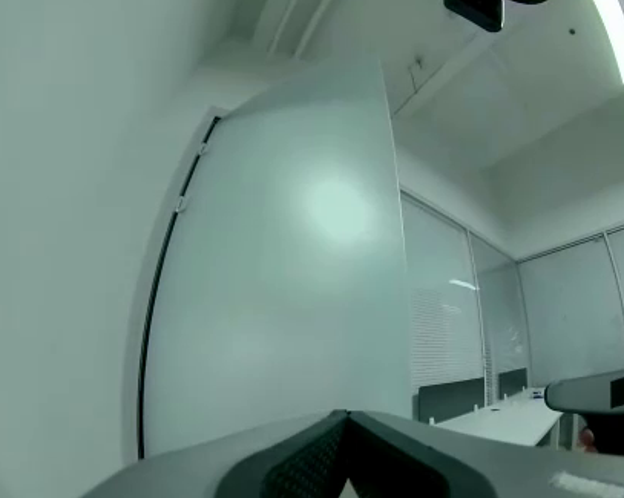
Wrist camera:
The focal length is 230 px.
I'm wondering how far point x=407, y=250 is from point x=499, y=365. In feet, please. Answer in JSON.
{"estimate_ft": 4.6}

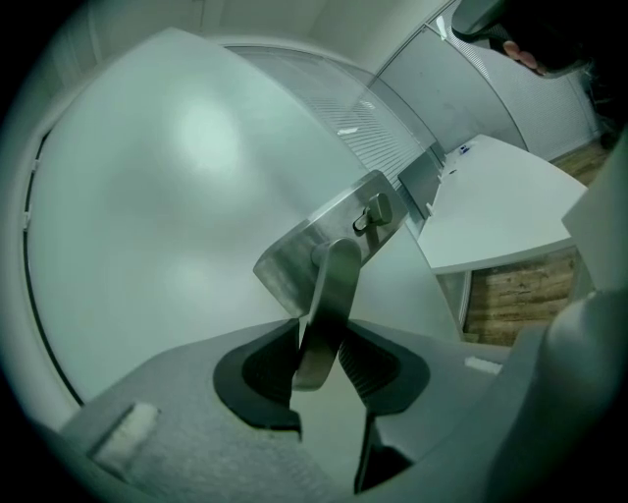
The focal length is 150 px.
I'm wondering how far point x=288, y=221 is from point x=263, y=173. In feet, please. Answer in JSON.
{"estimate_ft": 0.5}

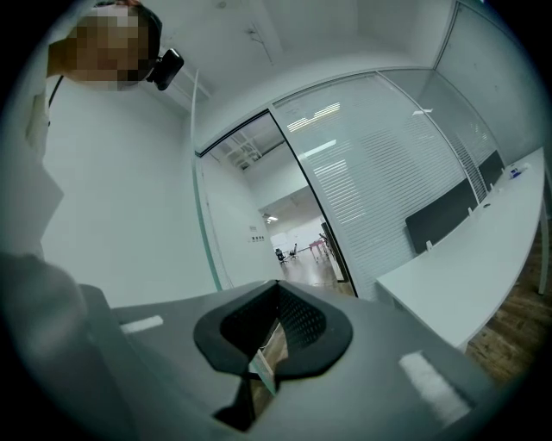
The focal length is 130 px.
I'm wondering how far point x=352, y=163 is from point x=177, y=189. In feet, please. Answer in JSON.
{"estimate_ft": 5.1}

